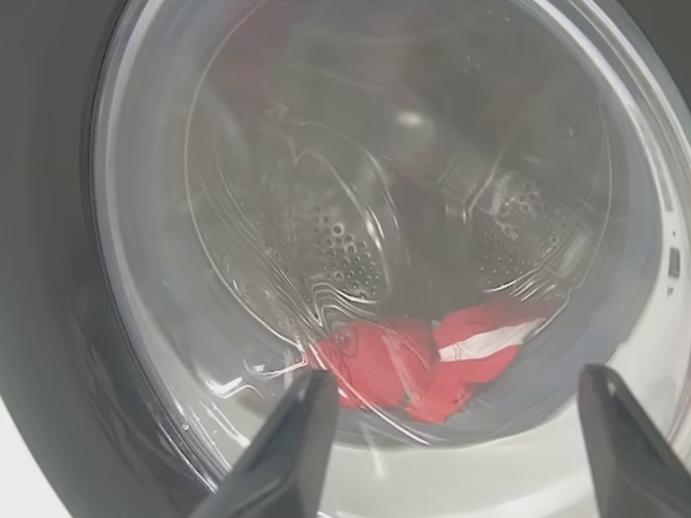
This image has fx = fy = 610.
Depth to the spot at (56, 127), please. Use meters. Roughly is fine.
0.34 meters
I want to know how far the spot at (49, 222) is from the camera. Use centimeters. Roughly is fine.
36 centimeters
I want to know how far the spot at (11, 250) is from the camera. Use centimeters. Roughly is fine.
35 centimeters
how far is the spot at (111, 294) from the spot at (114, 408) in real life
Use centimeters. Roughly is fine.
7 centimeters
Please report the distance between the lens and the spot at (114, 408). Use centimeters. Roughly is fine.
39 centimeters
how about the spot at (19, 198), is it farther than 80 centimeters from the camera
no
